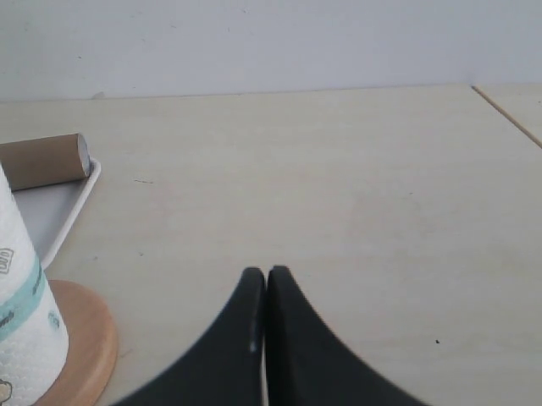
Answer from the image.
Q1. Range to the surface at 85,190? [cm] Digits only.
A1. 43.8

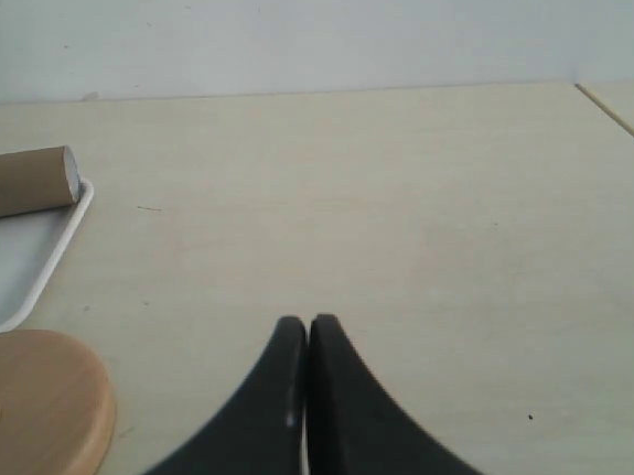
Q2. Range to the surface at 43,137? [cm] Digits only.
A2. 57.2

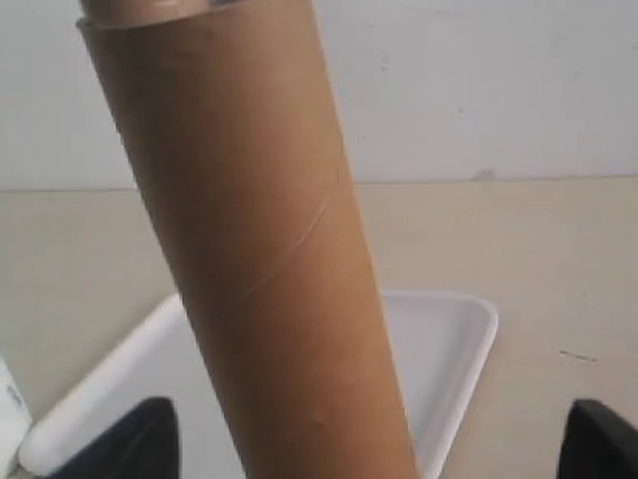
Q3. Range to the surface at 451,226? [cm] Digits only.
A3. 60.1

